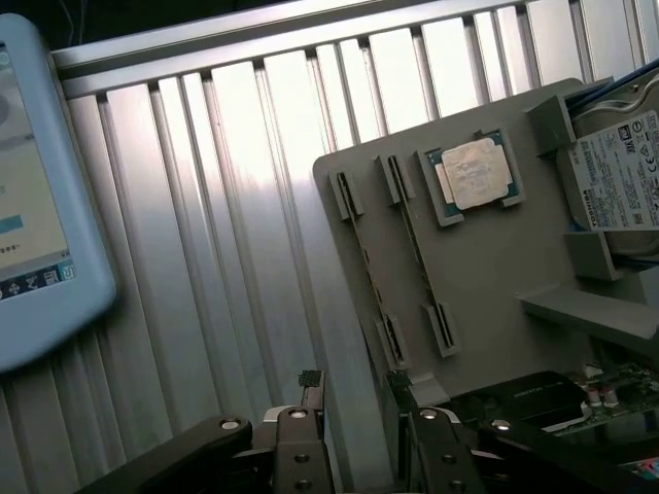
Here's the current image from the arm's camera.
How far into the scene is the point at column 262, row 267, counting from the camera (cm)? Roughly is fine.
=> The camera is 30cm from the point at column 262, row 267.
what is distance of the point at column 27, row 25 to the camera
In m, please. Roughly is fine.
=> Roughly 0.27m.
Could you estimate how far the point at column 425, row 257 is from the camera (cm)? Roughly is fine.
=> 29cm, roughly.
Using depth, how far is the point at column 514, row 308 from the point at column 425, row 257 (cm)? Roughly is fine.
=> Somewhere around 8cm.
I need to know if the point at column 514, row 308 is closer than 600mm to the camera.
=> yes
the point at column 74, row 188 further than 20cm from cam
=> yes
